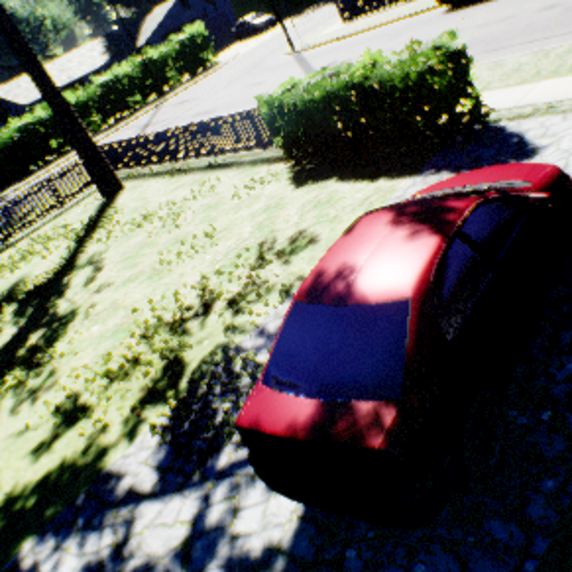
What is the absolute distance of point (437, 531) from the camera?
512 centimetres

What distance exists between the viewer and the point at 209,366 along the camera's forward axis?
8814 millimetres

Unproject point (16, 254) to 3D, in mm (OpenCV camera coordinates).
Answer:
(-8718, -1129, 20364)

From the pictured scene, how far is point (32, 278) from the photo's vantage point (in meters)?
17.0

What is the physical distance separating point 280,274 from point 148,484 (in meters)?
4.07

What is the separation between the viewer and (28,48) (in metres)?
19.2

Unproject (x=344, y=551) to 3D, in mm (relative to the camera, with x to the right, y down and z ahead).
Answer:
(468, 2070, 5295)

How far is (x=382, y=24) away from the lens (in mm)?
26536

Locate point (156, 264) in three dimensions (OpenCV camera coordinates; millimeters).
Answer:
(-2759, -534, 13386)

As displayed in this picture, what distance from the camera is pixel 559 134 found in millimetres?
9842

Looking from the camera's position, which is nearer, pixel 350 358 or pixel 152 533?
pixel 350 358

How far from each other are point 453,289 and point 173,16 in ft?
181

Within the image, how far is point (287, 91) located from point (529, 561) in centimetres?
1161

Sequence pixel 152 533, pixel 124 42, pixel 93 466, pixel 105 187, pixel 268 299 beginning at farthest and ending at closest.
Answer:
1. pixel 124 42
2. pixel 105 187
3. pixel 268 299
4. pixel 93 466
5. pixel 152 533

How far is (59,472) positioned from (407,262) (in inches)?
217

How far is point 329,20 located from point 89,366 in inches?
1270

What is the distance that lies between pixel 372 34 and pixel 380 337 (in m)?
23.9

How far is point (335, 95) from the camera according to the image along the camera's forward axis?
12530 millimetres

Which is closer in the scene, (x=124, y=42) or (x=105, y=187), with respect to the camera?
(x=105, y=187)

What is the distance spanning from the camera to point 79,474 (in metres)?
8.08

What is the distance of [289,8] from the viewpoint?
6103 centimetres

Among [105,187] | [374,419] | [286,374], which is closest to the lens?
[374,419]

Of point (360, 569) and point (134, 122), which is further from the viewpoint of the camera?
point (134, 122)
